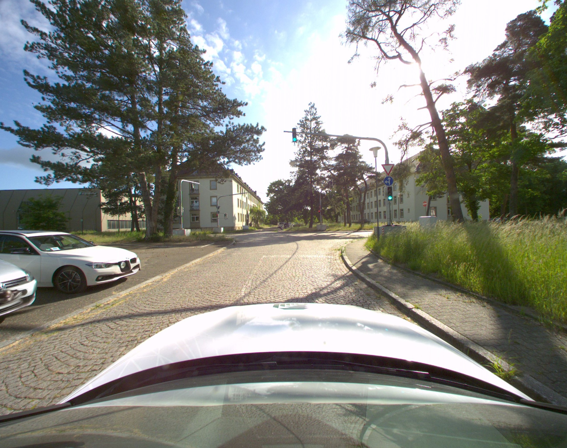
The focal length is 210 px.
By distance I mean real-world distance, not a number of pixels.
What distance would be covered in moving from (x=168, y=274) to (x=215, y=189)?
4148 centimetres

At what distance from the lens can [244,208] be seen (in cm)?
5794

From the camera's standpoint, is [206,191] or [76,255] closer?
[76,255]

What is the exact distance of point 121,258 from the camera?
5.77 m

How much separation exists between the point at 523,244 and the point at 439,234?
7.87ft

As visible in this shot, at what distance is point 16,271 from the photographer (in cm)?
378

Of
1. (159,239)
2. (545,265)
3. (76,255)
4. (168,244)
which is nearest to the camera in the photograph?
(545,265)

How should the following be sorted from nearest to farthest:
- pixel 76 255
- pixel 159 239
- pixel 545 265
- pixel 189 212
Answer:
pixel 545 265, pixel 76 255, pixel 159 239, pixel 189 212

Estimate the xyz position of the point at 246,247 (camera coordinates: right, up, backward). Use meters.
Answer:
(-2.73, -1.63, -14.17)

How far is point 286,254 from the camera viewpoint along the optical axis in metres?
10.4

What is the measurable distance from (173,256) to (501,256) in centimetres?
1183

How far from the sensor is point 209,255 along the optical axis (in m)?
11.2

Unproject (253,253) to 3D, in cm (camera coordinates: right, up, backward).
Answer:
(-175, -158, -1101)

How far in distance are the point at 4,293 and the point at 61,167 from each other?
1216cm

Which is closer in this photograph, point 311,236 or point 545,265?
point 545,265

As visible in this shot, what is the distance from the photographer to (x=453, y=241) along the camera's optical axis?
19.8ft

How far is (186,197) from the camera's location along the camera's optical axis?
45907 mm

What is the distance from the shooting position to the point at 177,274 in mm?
7050

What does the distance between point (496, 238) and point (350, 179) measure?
29.7 m

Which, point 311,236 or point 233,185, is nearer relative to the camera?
point 311,236

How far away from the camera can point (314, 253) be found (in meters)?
10.6

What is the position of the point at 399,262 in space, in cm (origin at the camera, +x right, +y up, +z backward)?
(355, -123, -673)

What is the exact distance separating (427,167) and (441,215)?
132 ft
